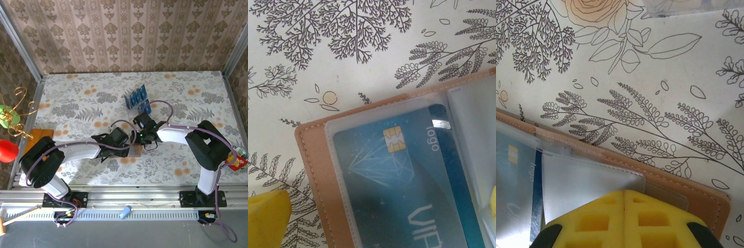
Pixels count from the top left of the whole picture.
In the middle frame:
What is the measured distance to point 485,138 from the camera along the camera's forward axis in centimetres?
9.1

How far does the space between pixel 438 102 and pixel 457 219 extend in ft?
0.180

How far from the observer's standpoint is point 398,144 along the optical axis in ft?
0.304

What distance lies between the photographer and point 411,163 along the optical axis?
3.60 inches

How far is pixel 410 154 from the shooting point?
0.301ft

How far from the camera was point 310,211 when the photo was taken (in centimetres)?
10.6

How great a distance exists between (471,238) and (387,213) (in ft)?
0.133

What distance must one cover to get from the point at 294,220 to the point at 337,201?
0.090 feet

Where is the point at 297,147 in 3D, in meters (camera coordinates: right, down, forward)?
(-0.039, 0.012, 0.107)

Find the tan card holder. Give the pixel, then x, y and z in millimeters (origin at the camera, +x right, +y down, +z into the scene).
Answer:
(313, 171), at (-30, 24, 105)

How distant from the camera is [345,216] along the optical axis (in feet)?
0.315

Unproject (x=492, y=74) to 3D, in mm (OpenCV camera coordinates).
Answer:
(60, -24, 95)

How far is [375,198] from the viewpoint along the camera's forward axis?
93mm

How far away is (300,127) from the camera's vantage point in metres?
0.108

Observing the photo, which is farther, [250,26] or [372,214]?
[250,26]

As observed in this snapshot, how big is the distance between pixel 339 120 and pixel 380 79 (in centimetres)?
3.0

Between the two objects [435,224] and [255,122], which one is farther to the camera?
[255,122]
